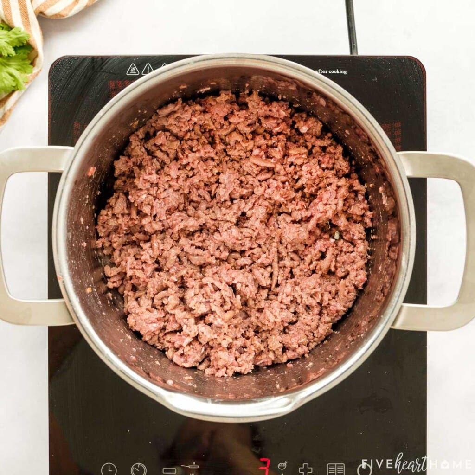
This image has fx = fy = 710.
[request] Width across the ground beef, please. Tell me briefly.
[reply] For the ground beef, the width is 21.1 centimeters.
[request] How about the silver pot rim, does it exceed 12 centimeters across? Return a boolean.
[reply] True
